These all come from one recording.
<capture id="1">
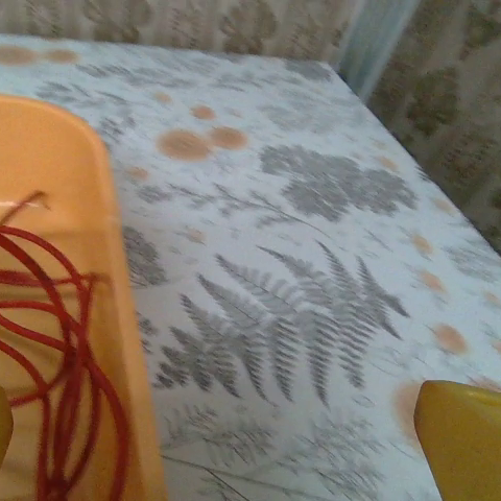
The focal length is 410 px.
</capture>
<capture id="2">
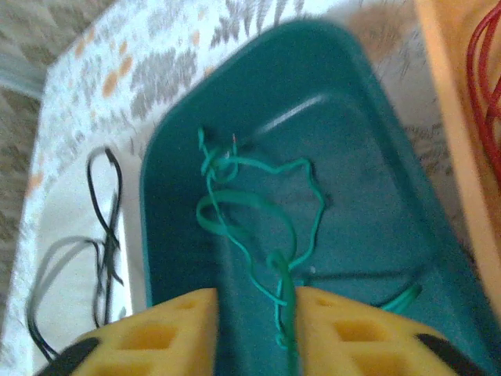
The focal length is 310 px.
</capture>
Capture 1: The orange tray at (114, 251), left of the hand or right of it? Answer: left
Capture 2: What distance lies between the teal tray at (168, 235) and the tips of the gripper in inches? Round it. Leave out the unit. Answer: 5
